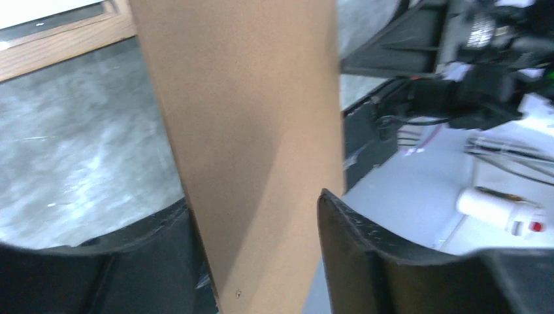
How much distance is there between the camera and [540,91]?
29.2 centimetres

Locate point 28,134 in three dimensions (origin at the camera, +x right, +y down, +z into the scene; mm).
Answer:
(-172, -17, 193)

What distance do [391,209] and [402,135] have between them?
14.6cm

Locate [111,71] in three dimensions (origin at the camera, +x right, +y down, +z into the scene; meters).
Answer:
(-0.126, -0.067, 0.214)

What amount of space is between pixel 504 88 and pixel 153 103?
41.7 cm

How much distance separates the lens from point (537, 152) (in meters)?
0.626

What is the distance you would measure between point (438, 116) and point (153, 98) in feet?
1.317

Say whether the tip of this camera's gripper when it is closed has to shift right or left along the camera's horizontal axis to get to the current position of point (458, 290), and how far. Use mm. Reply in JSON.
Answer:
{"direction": "right", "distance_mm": 32}

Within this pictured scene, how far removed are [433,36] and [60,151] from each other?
1.039ft

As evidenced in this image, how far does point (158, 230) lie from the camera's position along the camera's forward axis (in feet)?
0.283

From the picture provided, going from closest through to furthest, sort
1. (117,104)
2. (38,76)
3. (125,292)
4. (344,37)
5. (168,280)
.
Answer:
(125,292) → (168,280) → (38,76) → (117,104) → (344,37)

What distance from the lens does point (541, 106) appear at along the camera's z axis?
35.5 cm

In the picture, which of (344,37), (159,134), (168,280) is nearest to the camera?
(168,280)

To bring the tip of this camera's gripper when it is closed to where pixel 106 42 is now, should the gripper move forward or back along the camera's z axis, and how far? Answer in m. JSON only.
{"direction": "forward", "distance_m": 0.042}

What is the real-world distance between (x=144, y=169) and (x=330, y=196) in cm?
18.5

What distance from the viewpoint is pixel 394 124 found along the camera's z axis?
0.457 meters

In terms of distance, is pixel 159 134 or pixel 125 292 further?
pixel 159 134

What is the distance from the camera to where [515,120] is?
35.5 centimetres

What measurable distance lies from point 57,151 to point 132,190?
6.2cm

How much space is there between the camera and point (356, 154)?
0.423 metres

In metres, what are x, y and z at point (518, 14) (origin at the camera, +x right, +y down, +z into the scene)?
(0.225, -0.134, 0.260)

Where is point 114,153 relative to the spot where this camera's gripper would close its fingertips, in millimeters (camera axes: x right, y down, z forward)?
(-126, -22, 79)

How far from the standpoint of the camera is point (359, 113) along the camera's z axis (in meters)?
0.408

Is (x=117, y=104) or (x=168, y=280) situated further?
(x=117, y=104)

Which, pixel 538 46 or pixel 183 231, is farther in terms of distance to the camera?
pixel 538 46

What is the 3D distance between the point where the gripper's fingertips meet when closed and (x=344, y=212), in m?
0.054

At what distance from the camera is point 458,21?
237 mm
